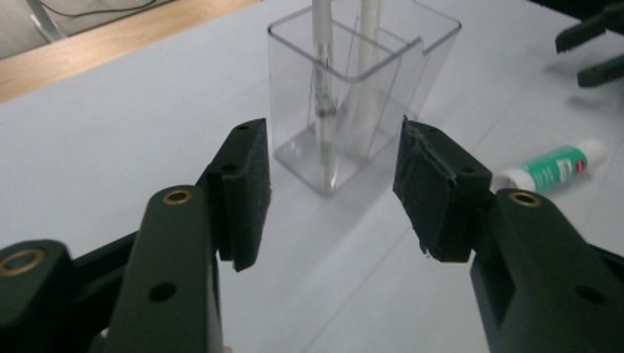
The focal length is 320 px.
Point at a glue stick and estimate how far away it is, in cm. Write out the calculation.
Pixel: (549, 171)
Edges: (543, 154), (555, 184)
Size in the image = √((555 − 543)² + (184 − 154)²) = 32 px
Real size ≈ 2.4 cm
Depth = focal length × real size / size in the image = 320 × 2.4 / 32 = 24.0 cm
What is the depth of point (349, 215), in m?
0.220
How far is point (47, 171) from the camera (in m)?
0.222
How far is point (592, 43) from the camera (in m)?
0.389
